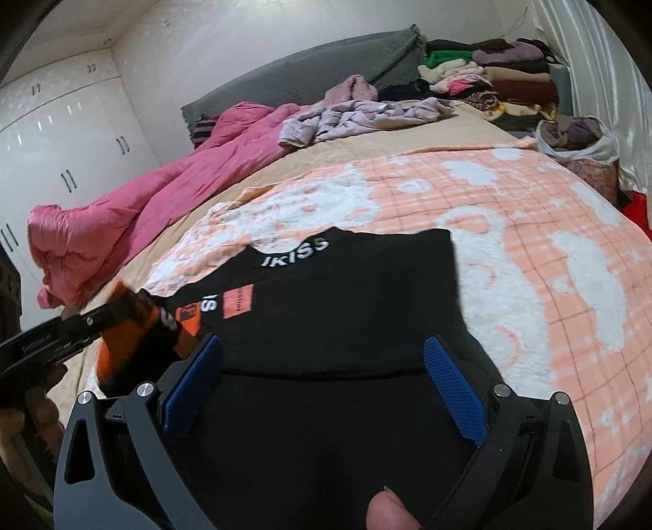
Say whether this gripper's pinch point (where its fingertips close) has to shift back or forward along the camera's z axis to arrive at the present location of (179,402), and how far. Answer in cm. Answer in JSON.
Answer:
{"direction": "back", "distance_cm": 6.4}

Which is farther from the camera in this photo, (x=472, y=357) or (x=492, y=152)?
(x=492, y=152)

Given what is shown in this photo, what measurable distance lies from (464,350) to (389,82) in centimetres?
197.1

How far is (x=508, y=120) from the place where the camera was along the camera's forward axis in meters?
0.977

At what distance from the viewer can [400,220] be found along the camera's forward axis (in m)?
0.340

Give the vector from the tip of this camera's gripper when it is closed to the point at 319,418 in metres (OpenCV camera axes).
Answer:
(-0.005, 0.080, 0.040)

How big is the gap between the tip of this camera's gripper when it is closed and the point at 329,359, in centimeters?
7.8

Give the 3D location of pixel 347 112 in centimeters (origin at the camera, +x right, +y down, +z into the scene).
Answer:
(10.0, -65.3, 90.5)

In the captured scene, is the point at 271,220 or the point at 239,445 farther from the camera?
the point at 271,220

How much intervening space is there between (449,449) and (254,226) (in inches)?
18.28

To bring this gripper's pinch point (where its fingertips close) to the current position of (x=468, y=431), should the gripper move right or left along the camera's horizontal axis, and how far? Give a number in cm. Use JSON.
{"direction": "right", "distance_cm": 4.7}

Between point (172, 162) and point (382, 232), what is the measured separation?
2.893m

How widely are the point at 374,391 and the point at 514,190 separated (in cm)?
38.6

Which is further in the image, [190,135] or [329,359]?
[190,135]

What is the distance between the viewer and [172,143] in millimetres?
2118

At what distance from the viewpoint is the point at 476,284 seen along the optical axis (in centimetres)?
21.9

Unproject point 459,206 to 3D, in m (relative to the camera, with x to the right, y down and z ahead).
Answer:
(0.200, -0.090, 0.323)

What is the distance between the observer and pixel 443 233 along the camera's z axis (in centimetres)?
26.2

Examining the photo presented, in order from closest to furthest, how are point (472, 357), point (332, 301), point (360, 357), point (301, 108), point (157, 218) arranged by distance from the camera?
point (472, 357), point (360, 357), point (332, 301), point (157, 218), point (301, 108)

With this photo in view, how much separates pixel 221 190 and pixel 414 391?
896mm

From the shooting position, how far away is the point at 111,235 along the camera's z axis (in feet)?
2.118

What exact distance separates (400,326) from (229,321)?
7.51 inches

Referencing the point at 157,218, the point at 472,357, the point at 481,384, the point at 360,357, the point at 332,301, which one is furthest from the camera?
the point at 157,218

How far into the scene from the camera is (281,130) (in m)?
0.942

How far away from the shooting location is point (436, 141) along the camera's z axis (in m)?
0.580

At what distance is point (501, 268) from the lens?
0.220 m

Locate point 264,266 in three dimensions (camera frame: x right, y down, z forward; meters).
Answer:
(-0.081, -0.002, 0.335)
